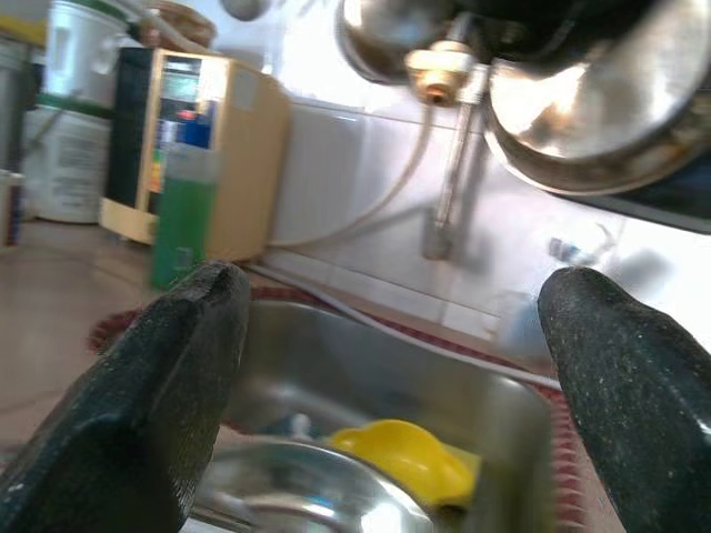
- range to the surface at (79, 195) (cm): 73
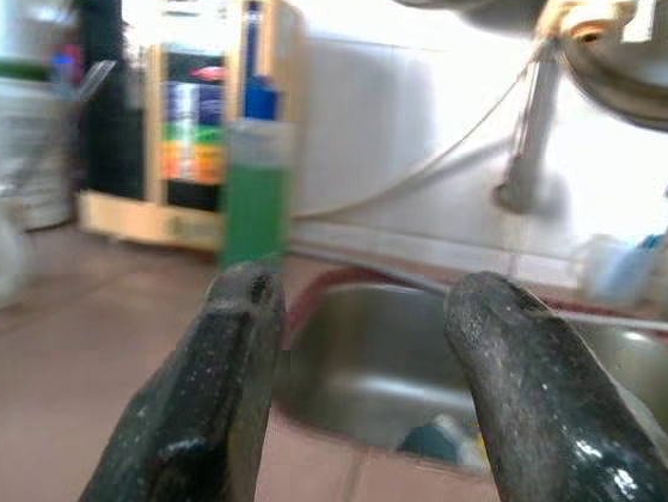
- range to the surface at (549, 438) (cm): 6
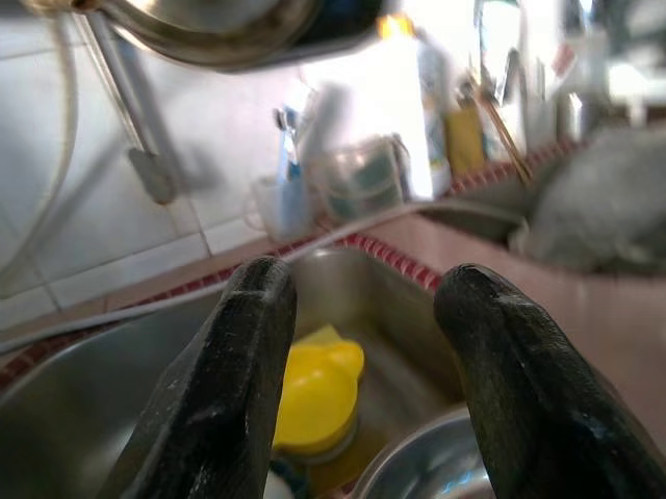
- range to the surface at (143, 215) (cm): 52
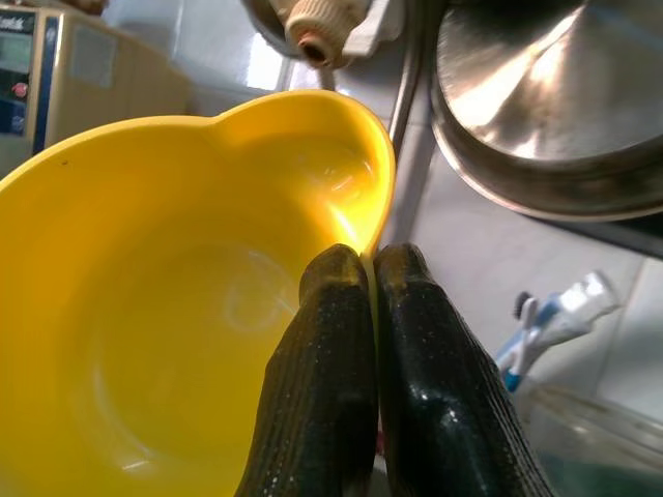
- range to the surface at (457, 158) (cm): 37
